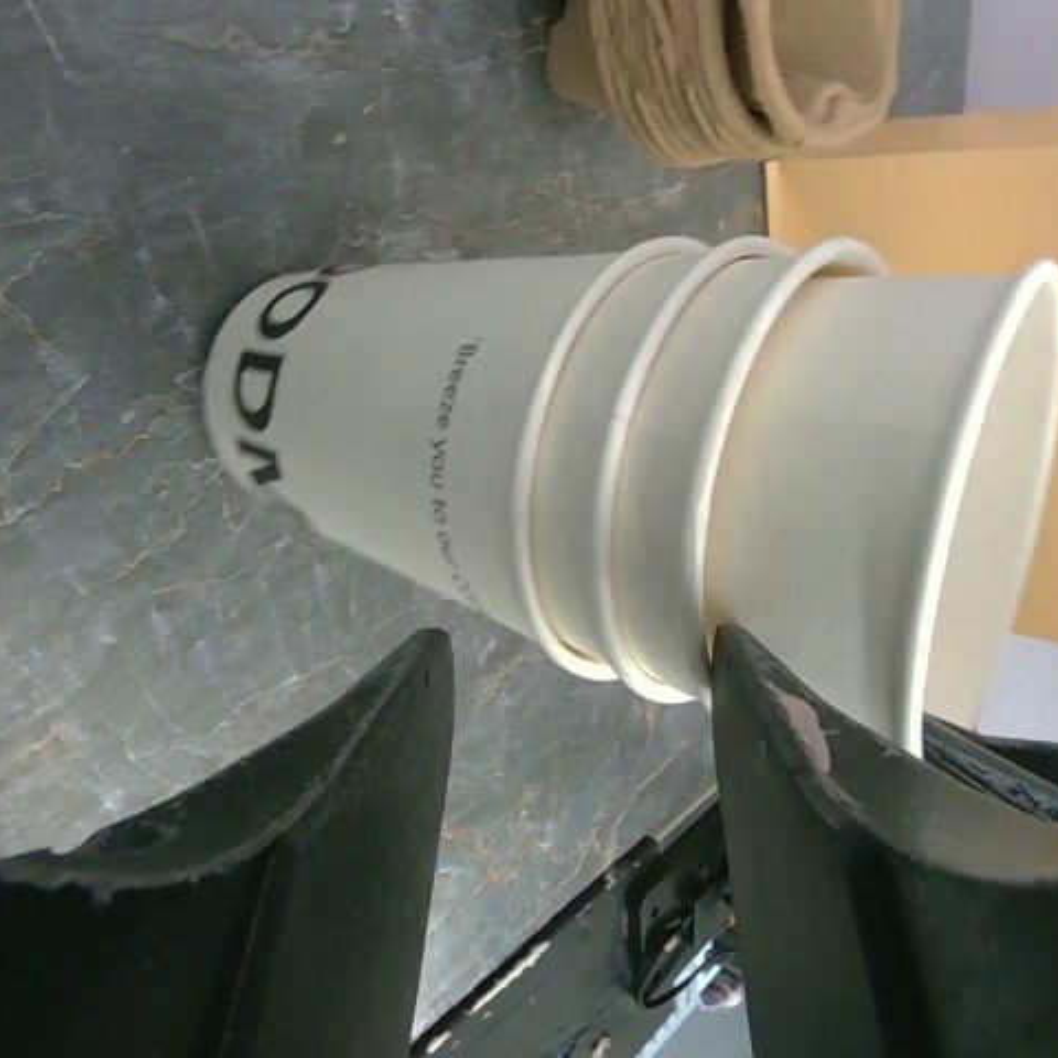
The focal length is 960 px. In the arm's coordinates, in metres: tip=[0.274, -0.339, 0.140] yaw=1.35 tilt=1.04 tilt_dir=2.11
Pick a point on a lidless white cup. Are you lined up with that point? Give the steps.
Lidless white cup: pixel (662, 516)
Spot straight below the gripper: (158, 527)
Offset right in the image ≈ 0.009 m
Offset up in the image ≈ 0.021 m
Image right, in the arm's axes = (cos(yaw), sin(yaw)) = (cos(1.35), sin(1.35)) = (0.219, 0.976)
Image up, in the arm's axes = (-sin(yaw), cos(yaw)) = (-0.976, 0.219)
Move = offset right × image right + offset up × image up = 0.009 × (0.219, 0.976) + 0.021 × (-0.976, 0.219) = (-0.019, 0.013) m
New position = tip + move = (0.274, -0.339) + (-0.019, 0.013) = (0.255, -0.326) m
Distance to move = √((-0.019)² + 0.013²) = 0.023 m
Lined up (within 0.02 m)? 0.023 ≥ 0.02, so no
